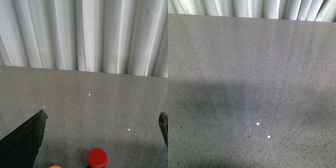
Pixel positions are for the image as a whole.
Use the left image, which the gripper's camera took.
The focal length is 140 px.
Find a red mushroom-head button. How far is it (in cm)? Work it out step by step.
Pixel: (97, 157)
Edges: (86, 157), (108, 157)
Size in pixels = 108 - 86 = 22 px
Physical size: about 3.8 cm
Depth = focal length * physical size / size in pixels = 140 * 3.8 / 22 = 24.2 cm
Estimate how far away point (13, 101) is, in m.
0.509
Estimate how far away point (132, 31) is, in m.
0.609
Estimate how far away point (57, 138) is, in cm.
37.0
